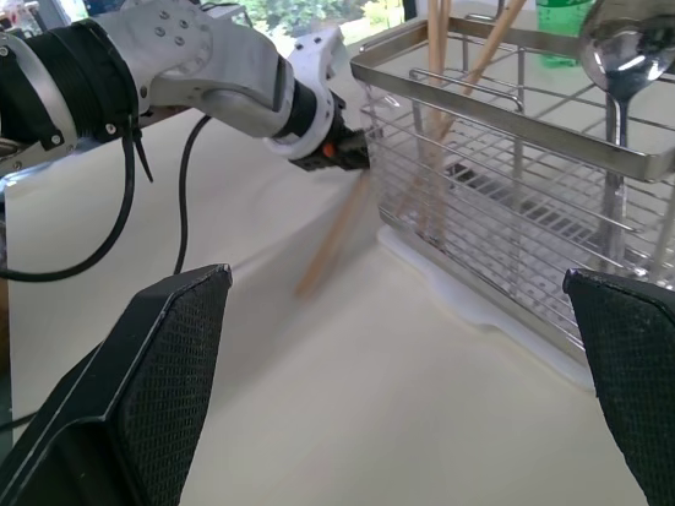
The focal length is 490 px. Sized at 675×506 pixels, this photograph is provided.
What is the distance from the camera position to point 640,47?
0.206 meters

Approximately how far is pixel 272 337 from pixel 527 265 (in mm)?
168

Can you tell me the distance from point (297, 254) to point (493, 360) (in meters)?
0.174

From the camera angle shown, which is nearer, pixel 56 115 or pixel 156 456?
pixel 156 456

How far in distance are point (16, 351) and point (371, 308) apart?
0.924ft

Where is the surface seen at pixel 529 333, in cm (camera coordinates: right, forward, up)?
(11.0, 27.8, -4.6)

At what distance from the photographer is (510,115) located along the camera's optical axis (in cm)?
20.9

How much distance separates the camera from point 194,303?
0.082 meters

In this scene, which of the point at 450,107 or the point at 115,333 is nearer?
the point at 115,333

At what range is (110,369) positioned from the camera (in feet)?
0.203

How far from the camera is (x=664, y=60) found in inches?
8.06

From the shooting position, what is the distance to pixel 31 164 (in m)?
0.259

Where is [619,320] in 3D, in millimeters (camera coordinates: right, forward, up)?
(48, 83, -12)

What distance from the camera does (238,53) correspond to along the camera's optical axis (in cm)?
30.5

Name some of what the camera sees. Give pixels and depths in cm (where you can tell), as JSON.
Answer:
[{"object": "basket", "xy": [527, 195]}, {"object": "spoon", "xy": [636, 16], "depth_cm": 20.2}]

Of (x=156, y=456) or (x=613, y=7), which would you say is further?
(x=613, y=7)

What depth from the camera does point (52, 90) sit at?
0.805 feet

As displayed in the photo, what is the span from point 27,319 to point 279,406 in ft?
0.841
